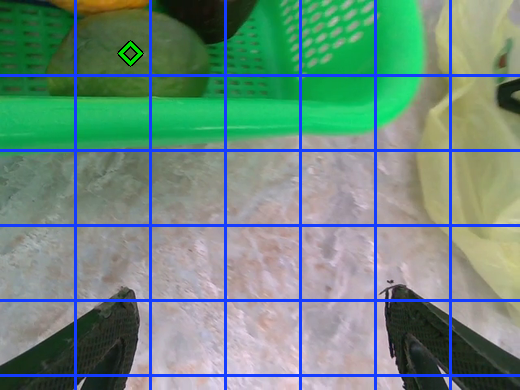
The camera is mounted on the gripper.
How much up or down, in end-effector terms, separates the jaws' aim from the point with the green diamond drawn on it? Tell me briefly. Roughly 65 millimeters up.
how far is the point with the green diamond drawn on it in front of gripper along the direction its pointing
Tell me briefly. 86 millimeters ahead.
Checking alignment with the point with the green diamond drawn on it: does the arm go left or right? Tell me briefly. Confirmed: left.
